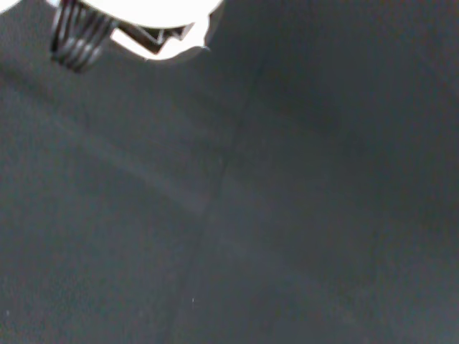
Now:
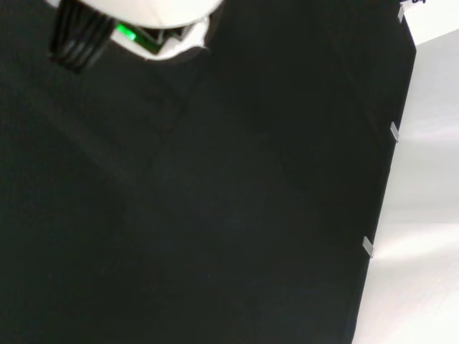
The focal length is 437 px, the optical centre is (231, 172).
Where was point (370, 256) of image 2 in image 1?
out of view
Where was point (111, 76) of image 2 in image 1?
[162, 111]
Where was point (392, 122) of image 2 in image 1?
out of view
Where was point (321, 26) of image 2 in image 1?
[373, 13]
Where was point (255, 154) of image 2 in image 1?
[329, 157]
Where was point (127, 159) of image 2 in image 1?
[193, 187]
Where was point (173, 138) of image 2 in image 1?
[236, 158]
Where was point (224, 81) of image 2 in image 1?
[277, 91]
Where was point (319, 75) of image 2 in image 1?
[383, 62]
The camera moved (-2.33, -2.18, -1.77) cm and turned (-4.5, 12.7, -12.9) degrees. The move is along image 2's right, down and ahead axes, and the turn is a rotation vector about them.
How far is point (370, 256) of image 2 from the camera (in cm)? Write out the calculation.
In image 1: out of view, so can't triangulate
Depth by eye ≈ 77.6 cm
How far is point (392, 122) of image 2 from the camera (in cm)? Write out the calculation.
In image 1: out of view, so can't triangulate
Depth by eye ≈ 87.7 cm
